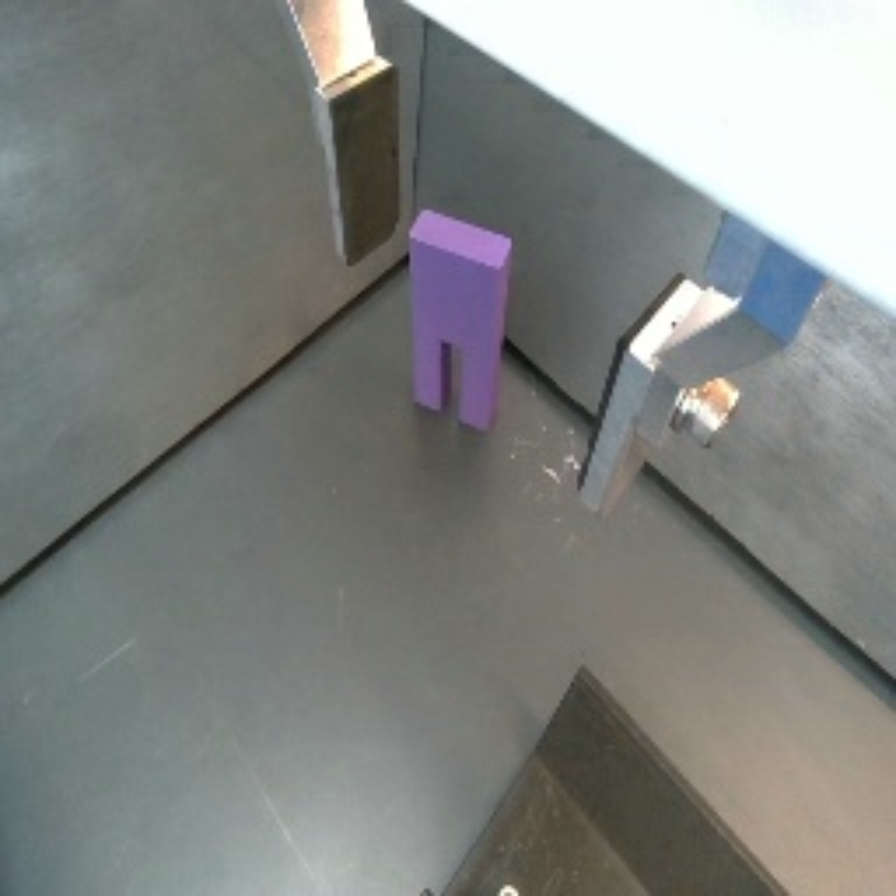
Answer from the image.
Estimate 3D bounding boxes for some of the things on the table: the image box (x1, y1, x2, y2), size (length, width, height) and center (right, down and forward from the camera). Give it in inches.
purple block: [410, 210, 511, 430], [2.1, 0.8, 4.0], [0.3, -1.9, 13.0] in

